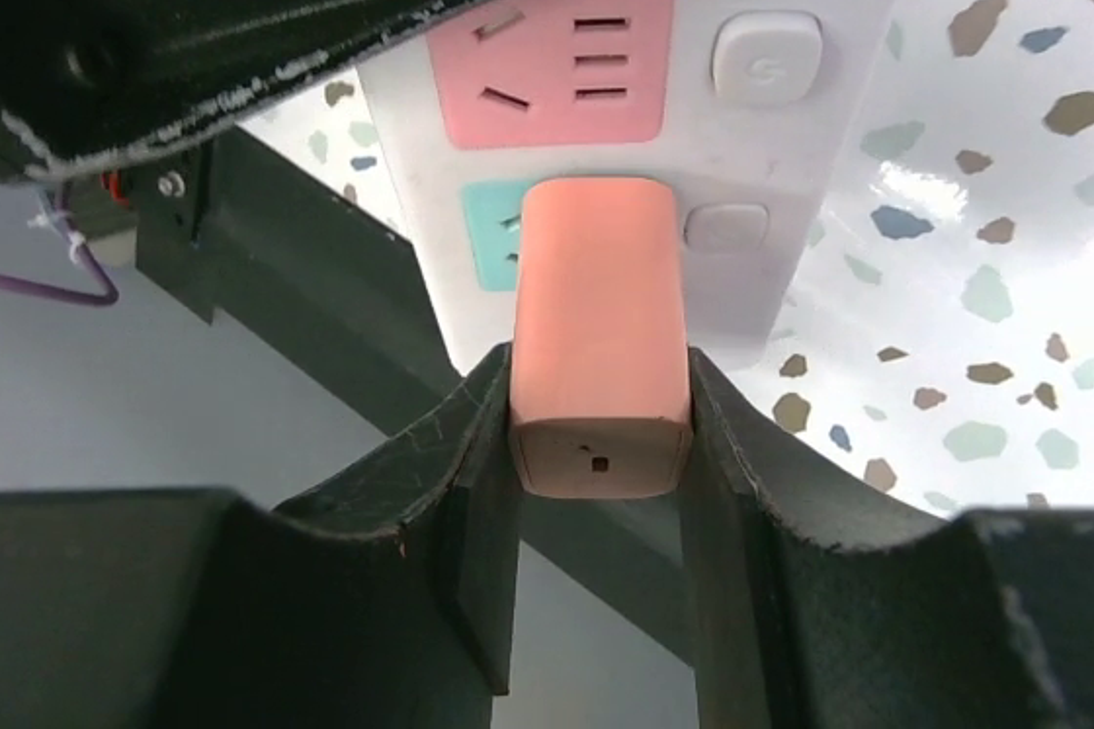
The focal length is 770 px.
(1) Compared with the white switch button, which side is the pink socket on in the image, left or right?
Solution: Left
(2) Is the white switch button skinnier than 3.9 centimeters?
Solution: Yes
